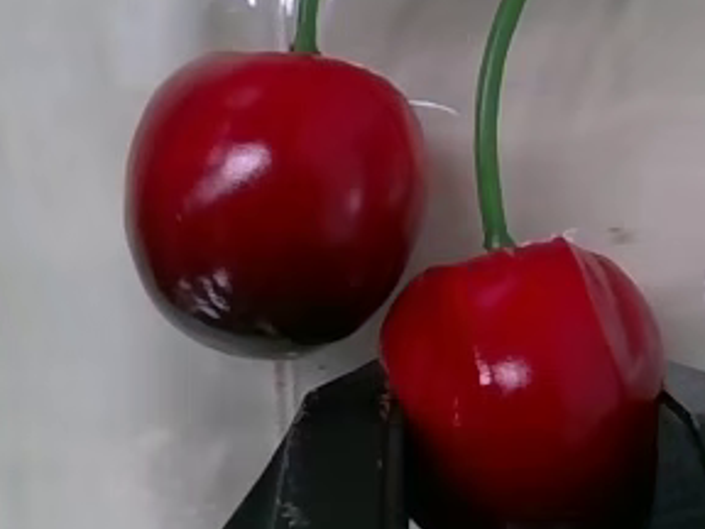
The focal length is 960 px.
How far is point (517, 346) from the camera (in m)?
0.082
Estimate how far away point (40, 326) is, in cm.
11.2
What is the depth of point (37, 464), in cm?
11.4
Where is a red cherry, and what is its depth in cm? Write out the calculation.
Location: (272, 209)
Endpoints: (276, 55), (276, 351)
Apparent size = 351 - 55 = 296 px
Real size ≈ 2.7 cm
Distance = focal length × real size / apparent size = 960 × 2.7 / 296 = 8.8 cm
